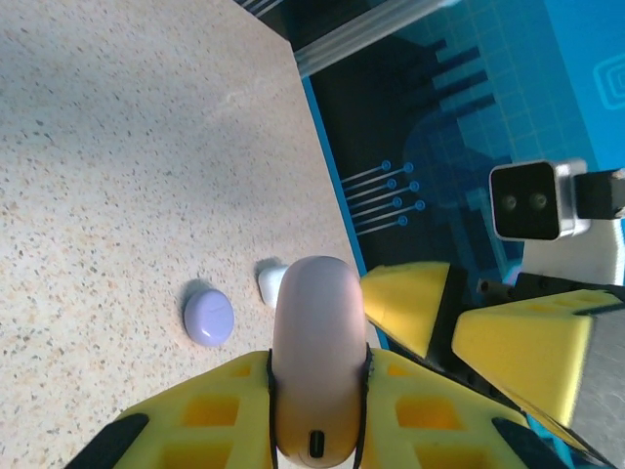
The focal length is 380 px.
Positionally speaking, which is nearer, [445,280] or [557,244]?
[557,244]

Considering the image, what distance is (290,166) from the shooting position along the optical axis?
57.1 centimetres

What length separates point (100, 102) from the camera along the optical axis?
303 millimetres

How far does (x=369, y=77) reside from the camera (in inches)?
28.67

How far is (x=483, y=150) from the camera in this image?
0.65 metres

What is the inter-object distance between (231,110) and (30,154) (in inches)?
10.35

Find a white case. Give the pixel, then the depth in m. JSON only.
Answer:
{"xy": [270, 280], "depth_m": 0.412}

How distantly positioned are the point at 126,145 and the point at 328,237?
365 mm

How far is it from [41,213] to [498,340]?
0.27 metres

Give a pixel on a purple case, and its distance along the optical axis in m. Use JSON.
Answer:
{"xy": [208, 318], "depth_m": 0.315}

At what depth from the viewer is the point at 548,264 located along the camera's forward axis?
7.77 inches

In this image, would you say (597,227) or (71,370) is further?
(71,370)

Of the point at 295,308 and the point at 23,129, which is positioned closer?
the point at 295,308

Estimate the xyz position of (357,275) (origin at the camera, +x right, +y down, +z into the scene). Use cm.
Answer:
(8.3, 7.5, 69.3)

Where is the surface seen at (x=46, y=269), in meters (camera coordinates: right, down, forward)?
(-0.165, 0.022, 0.234)

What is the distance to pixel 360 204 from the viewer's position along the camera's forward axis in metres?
0.75

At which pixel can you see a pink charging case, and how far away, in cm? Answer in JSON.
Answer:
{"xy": [317, 303], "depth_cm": 7.9}

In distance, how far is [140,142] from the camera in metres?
0.33

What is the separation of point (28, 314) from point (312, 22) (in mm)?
640

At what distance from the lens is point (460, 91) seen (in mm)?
660
